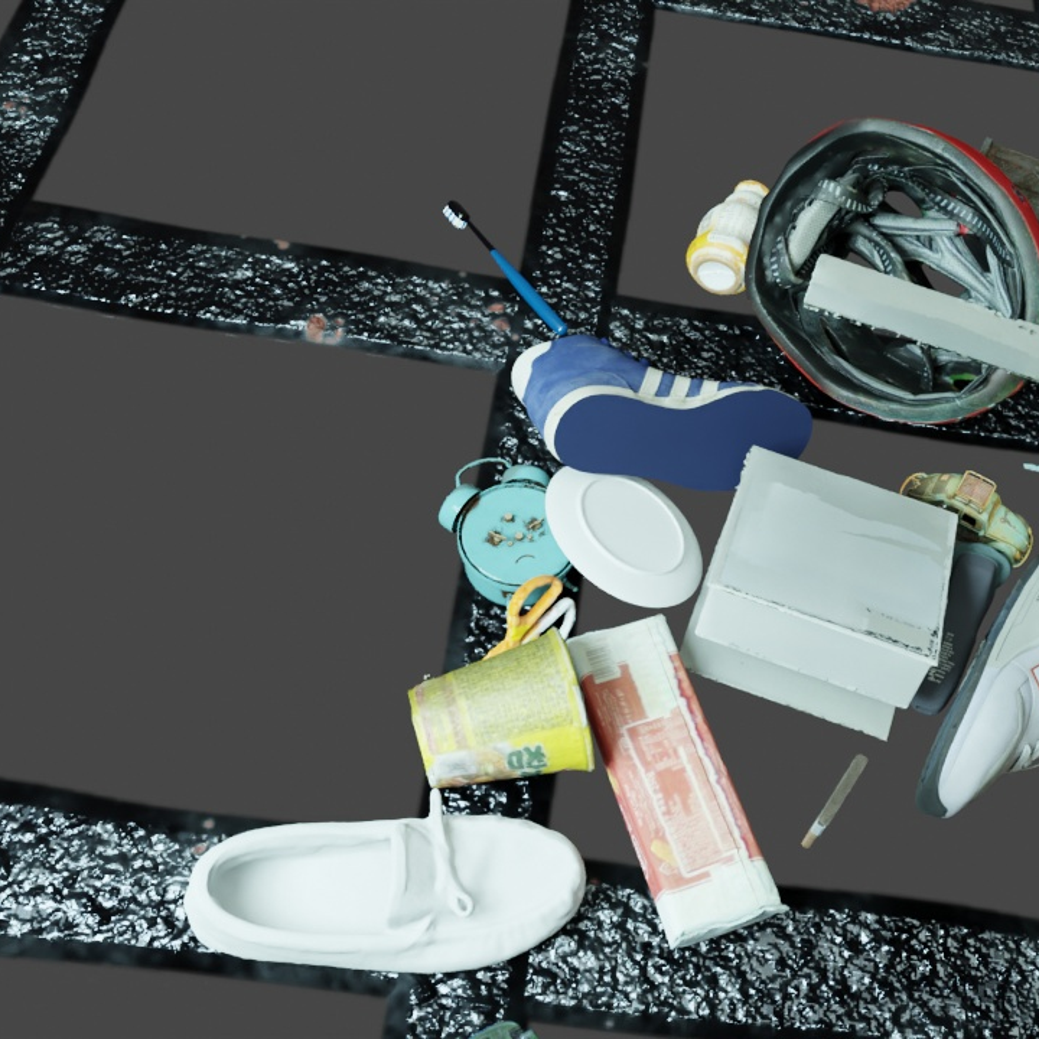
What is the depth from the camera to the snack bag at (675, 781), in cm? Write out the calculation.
Edges: (614, 627), (729, 932)
Actual span parallel to the image plane ≈ 22.2 cm
Span in pixels = √((729 - 614)² + (932 - 627)²) = 326 px
Focal length ≈ 1320 px
Distance from the camera = focal length × actual span / span in pixels = 1320 × 22.2 / 326 = 89.9 cm
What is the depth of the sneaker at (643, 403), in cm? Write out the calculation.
Edges: (510, 373), (800, 454)
Actual span parallel to the image plane ≈ 23.7 cm
Span in pixels = √((800 - 510)² + (454 - 373)²) = 301 px
Distance from the camera = focal length × actual span / span in pixels = 1320 × 23.7 / 301 = 103.9 cm
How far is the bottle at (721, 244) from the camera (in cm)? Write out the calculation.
Edges: (744, 180), (715, 294)
Actual span parallel to the image plane ≈ 10.3 cm
Span in pixels = √((744 - 715)² + (294 - 180)²) = 118 px
Distance from the camera = focal length × actual span / span in pixels = 1320 × 10.3 / 118 = 115.2 cm
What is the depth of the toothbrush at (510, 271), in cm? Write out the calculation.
Edges: (446, 203), (563, 336)
Actual span parallel to the image plane ≈ 15.2 cm
Span in pixels = √((563 - 446)² + (336 - 203)²) = 177 px
Distance from the camera = focal length × actual span / span in pixels = 1320 × 15.2 / 177 = 113.4 cm
